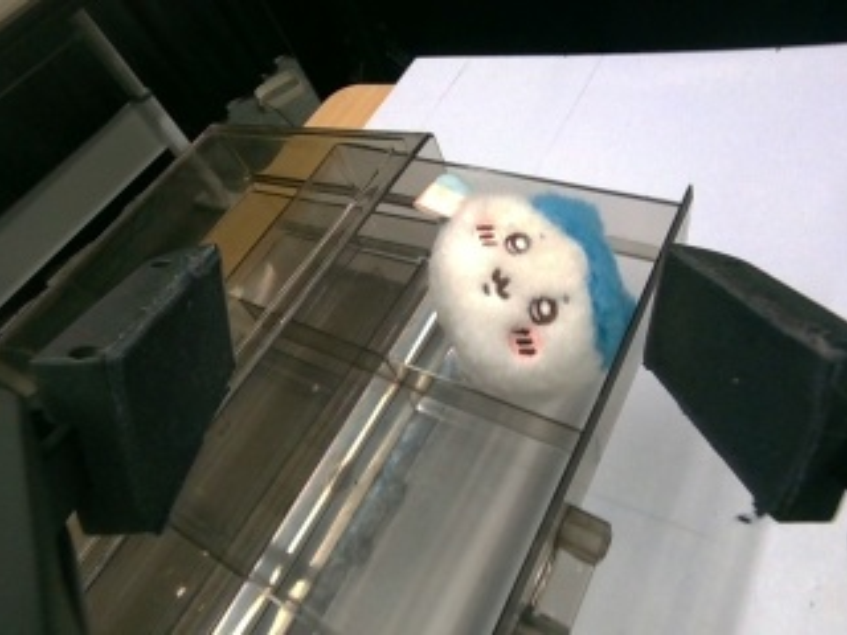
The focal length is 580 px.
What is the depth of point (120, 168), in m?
1.530
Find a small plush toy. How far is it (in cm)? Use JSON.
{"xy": [535, 305], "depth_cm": 15.5}
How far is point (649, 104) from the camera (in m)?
0.331
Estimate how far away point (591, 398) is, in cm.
15.7
